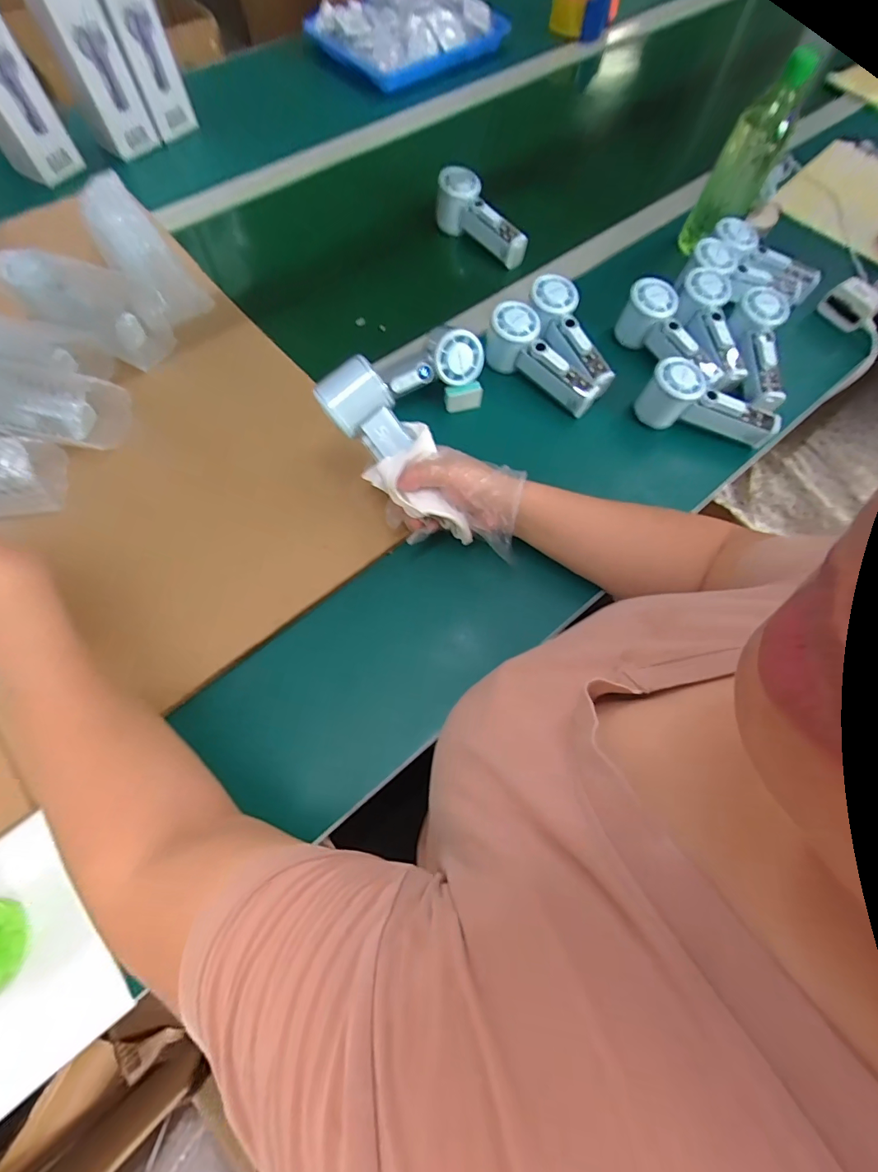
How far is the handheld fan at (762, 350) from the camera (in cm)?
58.0
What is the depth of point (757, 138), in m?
0.57
